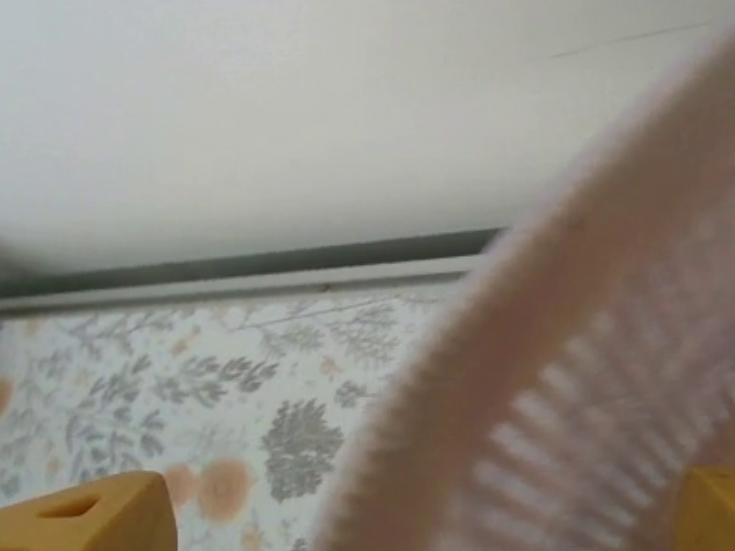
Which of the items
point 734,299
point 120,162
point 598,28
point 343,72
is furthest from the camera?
point 120,162

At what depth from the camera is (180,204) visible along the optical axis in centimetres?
51.2

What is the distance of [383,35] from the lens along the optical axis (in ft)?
1.05

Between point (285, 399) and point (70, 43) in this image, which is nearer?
point (70, 43)

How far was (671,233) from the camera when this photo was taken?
9.7 cm

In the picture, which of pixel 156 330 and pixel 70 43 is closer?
pixel 70 43

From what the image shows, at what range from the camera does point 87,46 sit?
0.36 meters

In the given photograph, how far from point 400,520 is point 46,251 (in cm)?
61.7

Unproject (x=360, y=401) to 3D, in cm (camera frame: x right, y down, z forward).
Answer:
(-0.4, 7.7, 44.8)

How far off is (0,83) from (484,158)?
0.27 m

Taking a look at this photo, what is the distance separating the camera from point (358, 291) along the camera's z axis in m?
0.49

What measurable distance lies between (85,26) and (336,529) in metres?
0.32

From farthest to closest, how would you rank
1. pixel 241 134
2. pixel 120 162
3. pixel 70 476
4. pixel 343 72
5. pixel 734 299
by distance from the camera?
pixel 70 476 → pixel 120 162 → pixel 241 134 → pixel 343 72 → pixel 734 299

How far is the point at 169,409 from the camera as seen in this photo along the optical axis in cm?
52.2

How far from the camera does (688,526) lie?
3.51 inches

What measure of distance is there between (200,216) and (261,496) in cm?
19.9

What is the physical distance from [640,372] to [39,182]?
48.9 centimetres

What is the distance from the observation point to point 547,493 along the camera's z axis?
11.0 cm

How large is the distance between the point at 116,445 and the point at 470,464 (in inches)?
19.14

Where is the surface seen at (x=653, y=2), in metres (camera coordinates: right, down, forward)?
(0.115, -0.110, 0.277)

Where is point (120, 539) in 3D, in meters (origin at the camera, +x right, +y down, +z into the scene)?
(-0.027, 0.029, 0.082)

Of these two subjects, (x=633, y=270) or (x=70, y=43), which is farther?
(x=70, y=43)

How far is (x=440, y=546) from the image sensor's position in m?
0.10
